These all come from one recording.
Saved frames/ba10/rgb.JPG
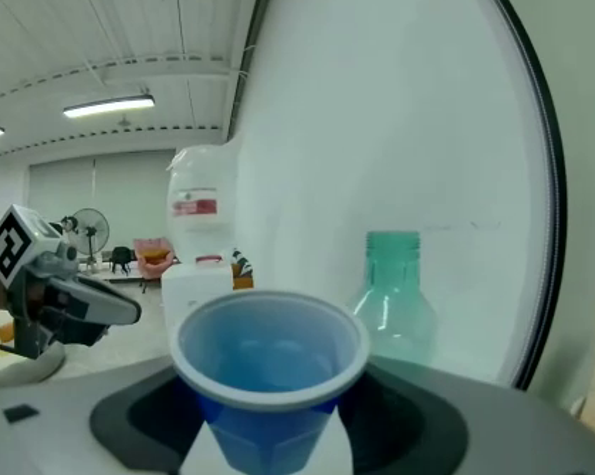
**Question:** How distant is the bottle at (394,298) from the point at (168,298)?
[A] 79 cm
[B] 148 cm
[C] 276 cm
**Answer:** A

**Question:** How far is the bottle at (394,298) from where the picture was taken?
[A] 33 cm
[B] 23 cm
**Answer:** B

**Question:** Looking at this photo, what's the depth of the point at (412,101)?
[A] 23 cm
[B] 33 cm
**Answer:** B

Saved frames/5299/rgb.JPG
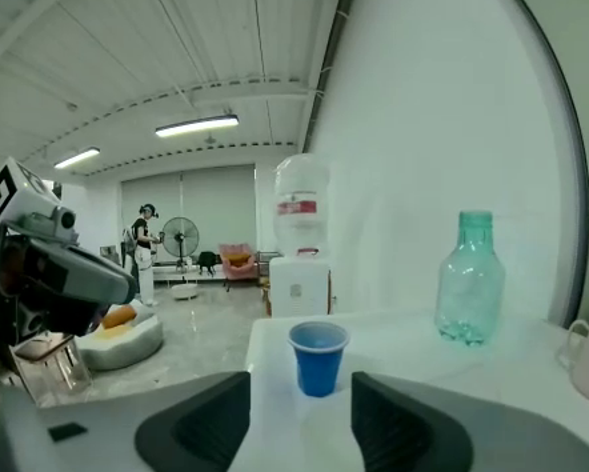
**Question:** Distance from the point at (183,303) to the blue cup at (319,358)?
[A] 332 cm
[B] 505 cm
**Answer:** A

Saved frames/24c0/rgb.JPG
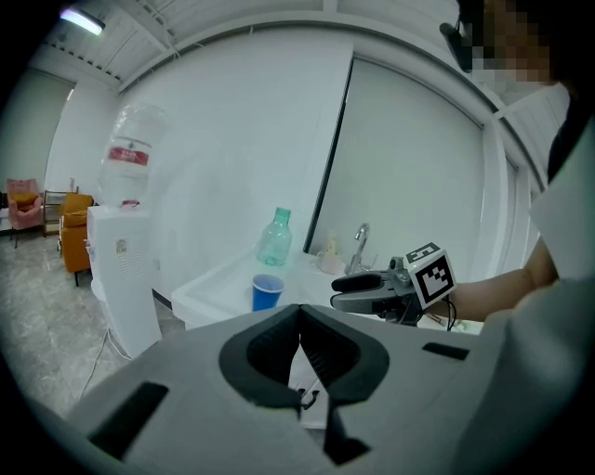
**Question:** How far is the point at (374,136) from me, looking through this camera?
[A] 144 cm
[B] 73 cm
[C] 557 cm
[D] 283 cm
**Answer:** B

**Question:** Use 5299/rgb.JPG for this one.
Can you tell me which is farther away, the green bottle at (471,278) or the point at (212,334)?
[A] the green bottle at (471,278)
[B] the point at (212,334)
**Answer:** B

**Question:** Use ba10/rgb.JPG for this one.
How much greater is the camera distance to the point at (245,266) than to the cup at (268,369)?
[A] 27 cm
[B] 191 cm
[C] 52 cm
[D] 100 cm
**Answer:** B

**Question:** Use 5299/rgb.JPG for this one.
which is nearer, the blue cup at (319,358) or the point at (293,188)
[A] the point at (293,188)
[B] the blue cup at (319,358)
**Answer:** B

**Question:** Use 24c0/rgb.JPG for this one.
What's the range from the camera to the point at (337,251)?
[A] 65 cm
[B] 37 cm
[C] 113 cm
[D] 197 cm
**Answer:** A

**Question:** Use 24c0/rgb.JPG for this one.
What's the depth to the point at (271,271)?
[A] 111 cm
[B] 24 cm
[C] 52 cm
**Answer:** C

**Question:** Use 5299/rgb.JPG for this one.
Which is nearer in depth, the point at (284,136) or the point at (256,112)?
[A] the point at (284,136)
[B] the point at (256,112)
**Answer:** B

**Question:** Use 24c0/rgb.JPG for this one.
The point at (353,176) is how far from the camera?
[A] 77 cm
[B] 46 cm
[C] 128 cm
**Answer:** A

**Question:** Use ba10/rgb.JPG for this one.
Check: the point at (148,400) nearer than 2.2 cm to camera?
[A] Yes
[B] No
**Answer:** B

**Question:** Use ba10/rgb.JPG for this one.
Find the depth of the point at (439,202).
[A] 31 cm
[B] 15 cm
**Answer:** A

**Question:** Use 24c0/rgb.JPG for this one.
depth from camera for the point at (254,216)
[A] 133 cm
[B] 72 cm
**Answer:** B

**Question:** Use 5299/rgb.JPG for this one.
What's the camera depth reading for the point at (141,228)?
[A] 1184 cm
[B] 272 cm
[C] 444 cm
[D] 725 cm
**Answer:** B

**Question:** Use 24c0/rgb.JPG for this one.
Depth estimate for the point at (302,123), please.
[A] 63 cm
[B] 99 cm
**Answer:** A

